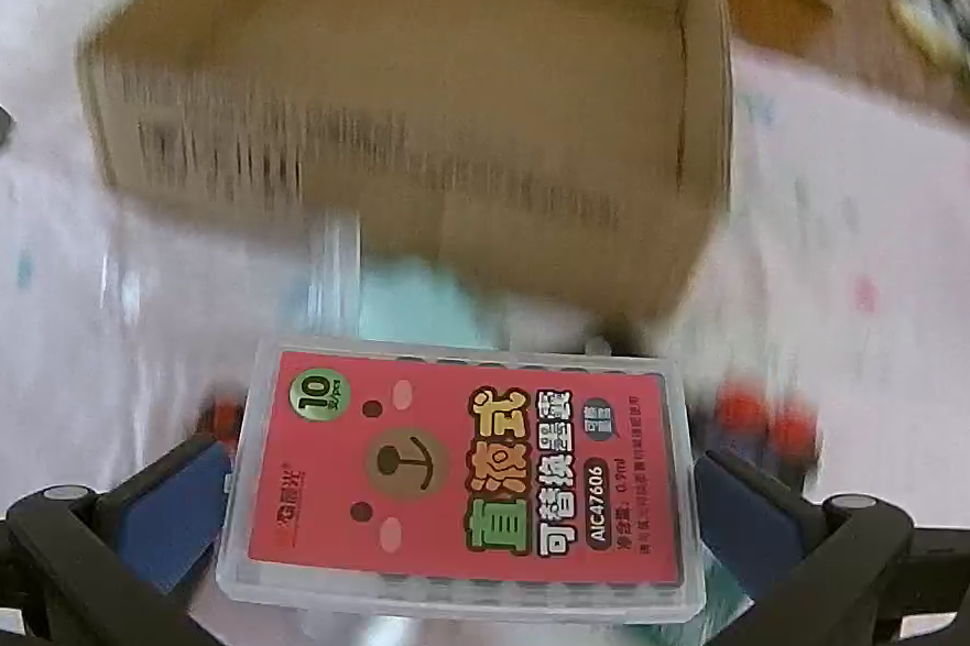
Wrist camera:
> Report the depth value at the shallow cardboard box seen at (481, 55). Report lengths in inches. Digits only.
16.6
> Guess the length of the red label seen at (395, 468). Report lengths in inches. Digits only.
2.8
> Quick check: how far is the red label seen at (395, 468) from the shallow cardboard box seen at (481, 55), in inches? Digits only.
12.6
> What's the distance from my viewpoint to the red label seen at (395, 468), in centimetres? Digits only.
13.6
